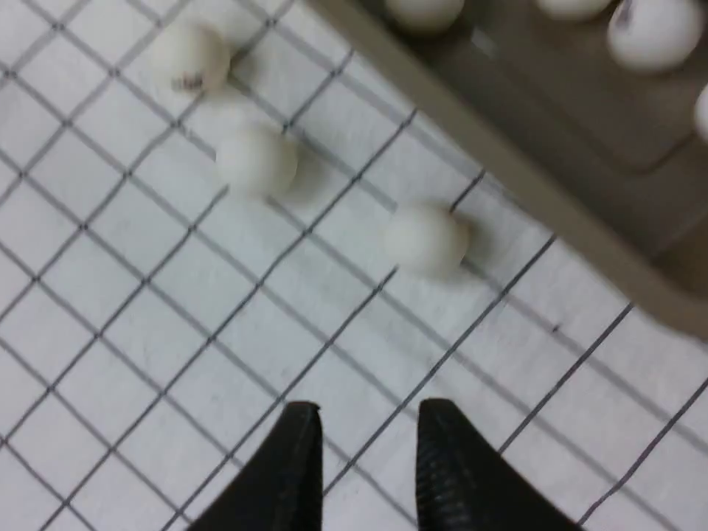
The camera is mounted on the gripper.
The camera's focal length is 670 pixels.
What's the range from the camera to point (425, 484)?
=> roughly 103 millimeters
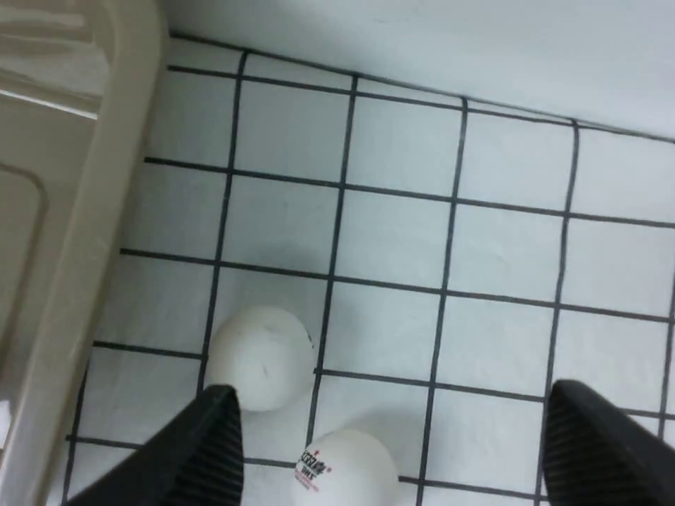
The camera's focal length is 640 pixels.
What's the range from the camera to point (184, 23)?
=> roughly 267 millimeters
